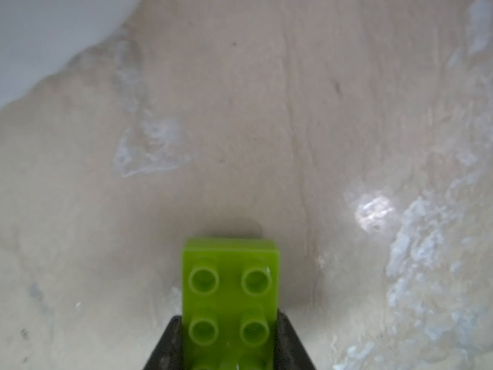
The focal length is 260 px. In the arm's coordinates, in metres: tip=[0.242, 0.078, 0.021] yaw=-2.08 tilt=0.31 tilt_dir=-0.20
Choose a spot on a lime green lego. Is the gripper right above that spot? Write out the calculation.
Lime green lego: at (231, 269)
Going straight down, the gripper lands at: (229, 335)
Offset right in the picture ≈ 0.001 m
Offset up in the picture ≈ 0.027 m
Picture right, in the arm's axes = (cos(yaw), sin(yaw)) = (cos(-2.08), sin(-2.08)) = (-0.487, -0.873)
Picture up, in the arm's axes = (-sin(yaw), cos(yaw)) = (0.873, -0.487)
Move = offset right · picture right + offset up · picture up = 0.001 · (-0.487, -0.873) + 0.027 · (0.873, -0.487) = (0.023, -0.014) m
Goal = tip + move = (0.242, 0.078) + (0.023, -0.014) = (0.265, 0.064) m
Distance to move = √(0.023² + (-0.014)²) = 0.027 m
Lined up (within 0.02 m)? 0.027 ≥ 0.02, so no
